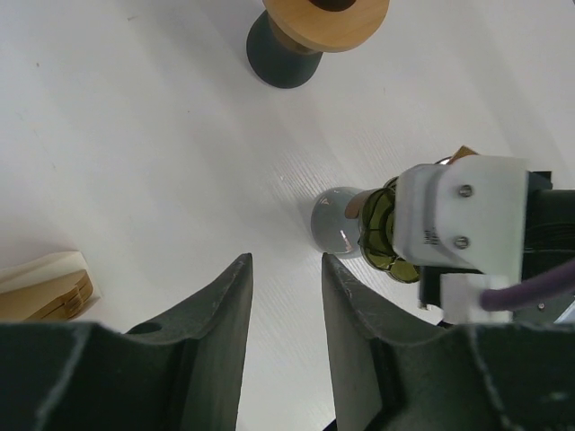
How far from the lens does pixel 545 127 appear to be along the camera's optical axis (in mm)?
554

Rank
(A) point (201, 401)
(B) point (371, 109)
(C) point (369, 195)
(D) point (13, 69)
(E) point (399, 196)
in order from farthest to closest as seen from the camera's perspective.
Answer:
(B) point (371, 109), (D) point (13, 69), (C) point (369, 195), (E) point (399, 196), (A) point (201, 401)

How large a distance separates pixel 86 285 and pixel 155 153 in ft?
0.497

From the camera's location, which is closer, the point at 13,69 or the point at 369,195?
the point at 369,195

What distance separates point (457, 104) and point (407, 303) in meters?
0.294

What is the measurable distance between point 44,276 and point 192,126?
215 mm

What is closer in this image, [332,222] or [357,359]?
[357,359]

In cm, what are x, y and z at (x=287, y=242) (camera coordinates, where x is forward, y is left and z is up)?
(41.8, 0.3, -3.1)

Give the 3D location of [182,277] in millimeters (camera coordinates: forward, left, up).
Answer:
(383, 117, -67)

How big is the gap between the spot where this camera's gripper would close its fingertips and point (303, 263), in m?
0.278

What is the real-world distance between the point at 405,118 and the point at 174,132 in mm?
301

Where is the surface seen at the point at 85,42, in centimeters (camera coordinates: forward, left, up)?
(36.0, 21.3, 18.1)

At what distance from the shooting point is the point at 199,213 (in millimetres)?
389

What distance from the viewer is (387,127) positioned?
18.28 inches

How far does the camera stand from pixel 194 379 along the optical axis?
60 millimetres

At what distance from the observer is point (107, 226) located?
14.25 inches

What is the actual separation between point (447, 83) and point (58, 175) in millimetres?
506

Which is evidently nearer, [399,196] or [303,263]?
[399,196]

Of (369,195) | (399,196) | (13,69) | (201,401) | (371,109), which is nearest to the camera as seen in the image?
(201,401)

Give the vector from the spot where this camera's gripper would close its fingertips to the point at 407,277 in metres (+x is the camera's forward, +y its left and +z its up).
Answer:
(0.141, -0.100, -0.033)

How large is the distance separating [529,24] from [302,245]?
51.6 cm

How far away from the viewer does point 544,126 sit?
1.814 ft

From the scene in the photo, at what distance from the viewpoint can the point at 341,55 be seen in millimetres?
447

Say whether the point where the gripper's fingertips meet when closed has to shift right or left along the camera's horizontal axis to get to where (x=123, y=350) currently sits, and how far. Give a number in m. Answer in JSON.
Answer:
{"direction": "left", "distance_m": 0.018}

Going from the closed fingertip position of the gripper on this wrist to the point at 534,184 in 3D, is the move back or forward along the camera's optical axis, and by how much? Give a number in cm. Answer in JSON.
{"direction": "forward", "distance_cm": 3.7}

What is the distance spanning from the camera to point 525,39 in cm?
54.5

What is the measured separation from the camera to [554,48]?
0.564m
